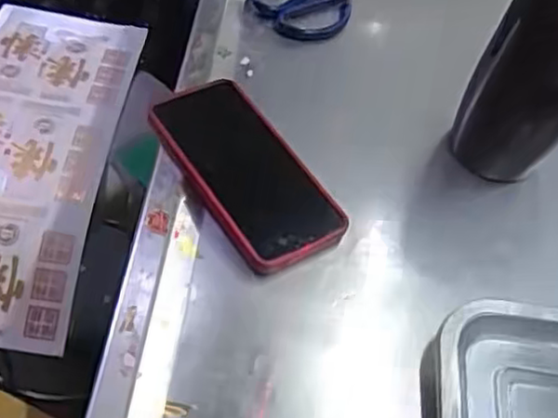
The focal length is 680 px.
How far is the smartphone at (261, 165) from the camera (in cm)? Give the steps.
Edge pixels: (179, 93), (311, 257)
Physical span across the view: about 15.4 cm
Apparent span = sqrt((311 - 179)^2 + (257 - 93)^2) = 211 px
Depth = focal length * physical span / apparent span = 680 * 15.4 / 211 = 49.6 cm
